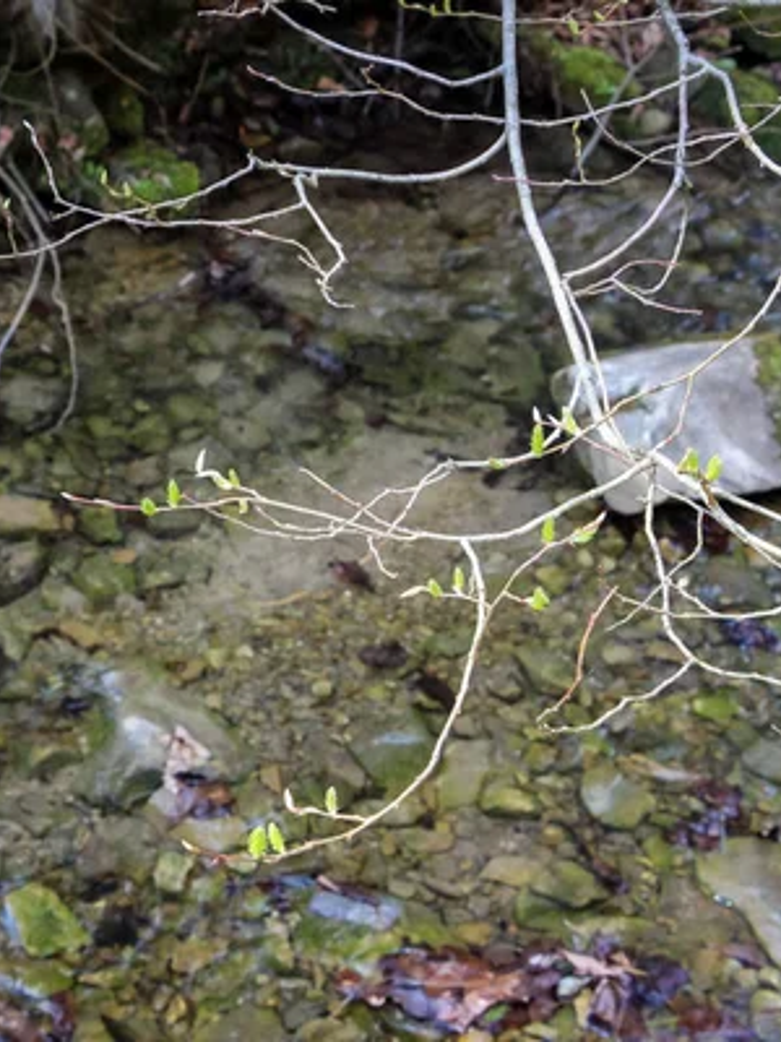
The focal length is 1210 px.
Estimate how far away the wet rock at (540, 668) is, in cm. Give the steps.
Edge pixels: (519, 666), (573, 666)
Physical size ≈ 15.4 cm
Size in pixels = 573 − 519 = 54 px
Distance = focal length × physical size / size in pixels = 1210 × 15.4 / 54 = 345.1 cm
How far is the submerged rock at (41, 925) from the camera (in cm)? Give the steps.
Edge pixels: (13, 889), (69, 955)
Physical size ≈ 20.7 cm
Size in pixels = √((69 − 13)² + (955 − 889)²) = 87 px
Distance = focal length × physical size / size in pixels = 1210 × 20.7 / 87 = 287.9 cm
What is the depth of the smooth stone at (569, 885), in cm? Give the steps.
Edge pixels: (540, 871), (605, 899)
Physical size ≈ 17.1 cm
Size in pixels = √((605 − 540)² + (899 − 871)²) = 71 px
Distance = focal length × physical size / size in pixels = 1210 × 17.1 / 71 = 291.4 cm
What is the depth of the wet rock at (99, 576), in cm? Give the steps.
Edge pixels: (70, 579), (136, 579)
Physical size ≈ 20.6 cm
Size in pixels = 136 − 70 = 66 px
Distance = focal length × physical size / size in pixels = 1210 × 20.6 / 66 = 377.7 cm
